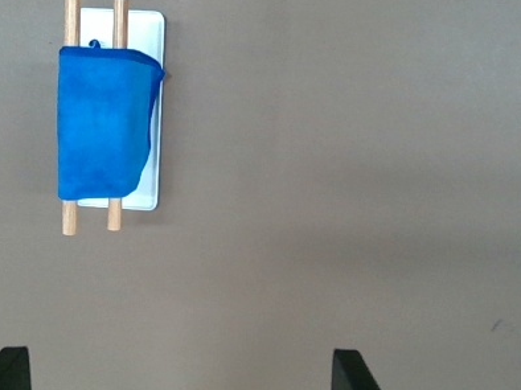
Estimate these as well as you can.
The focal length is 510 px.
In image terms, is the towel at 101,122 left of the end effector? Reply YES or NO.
YES
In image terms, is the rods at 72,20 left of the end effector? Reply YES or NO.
YES
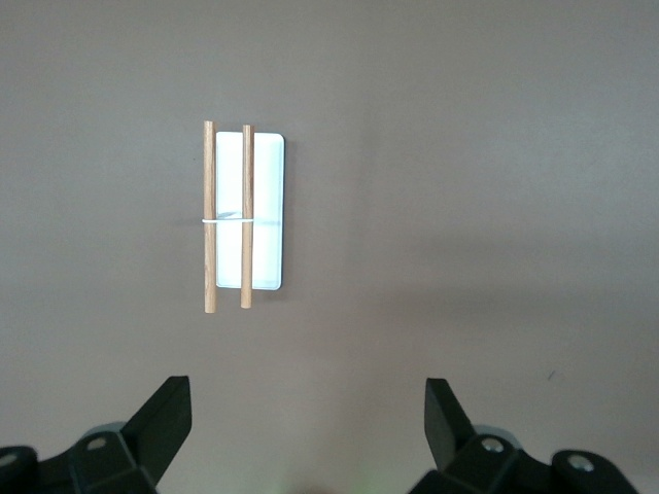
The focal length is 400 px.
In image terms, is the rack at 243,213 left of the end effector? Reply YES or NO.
YES
